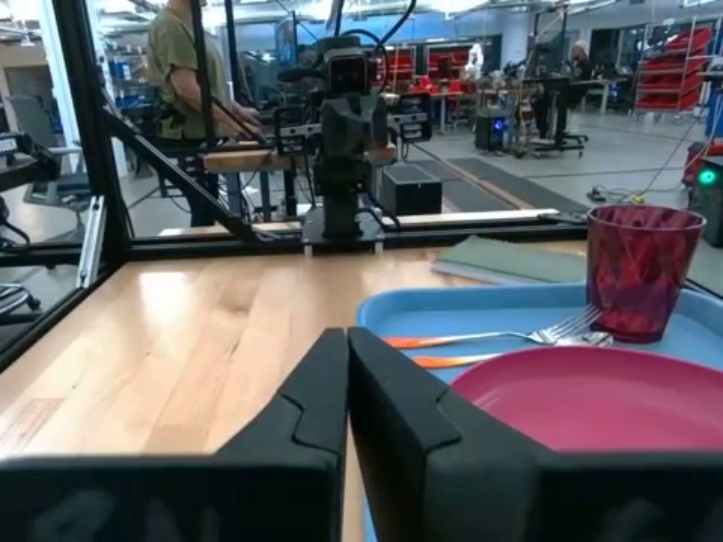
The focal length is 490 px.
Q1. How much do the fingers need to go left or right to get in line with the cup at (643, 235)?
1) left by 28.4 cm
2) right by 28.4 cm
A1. 2)

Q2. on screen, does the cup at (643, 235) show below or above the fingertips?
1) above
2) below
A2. 1)

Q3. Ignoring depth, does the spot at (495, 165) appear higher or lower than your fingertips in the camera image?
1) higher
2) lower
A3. 1)

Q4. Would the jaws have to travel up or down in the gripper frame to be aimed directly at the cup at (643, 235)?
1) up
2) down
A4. 2)

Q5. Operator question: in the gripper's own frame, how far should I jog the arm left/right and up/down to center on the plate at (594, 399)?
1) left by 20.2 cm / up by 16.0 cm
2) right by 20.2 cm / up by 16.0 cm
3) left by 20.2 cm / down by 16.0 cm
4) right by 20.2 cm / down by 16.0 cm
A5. 4)

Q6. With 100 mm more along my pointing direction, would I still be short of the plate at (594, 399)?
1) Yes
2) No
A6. 1)

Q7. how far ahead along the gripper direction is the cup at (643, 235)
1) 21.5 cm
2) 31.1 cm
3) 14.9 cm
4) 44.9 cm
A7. 2)

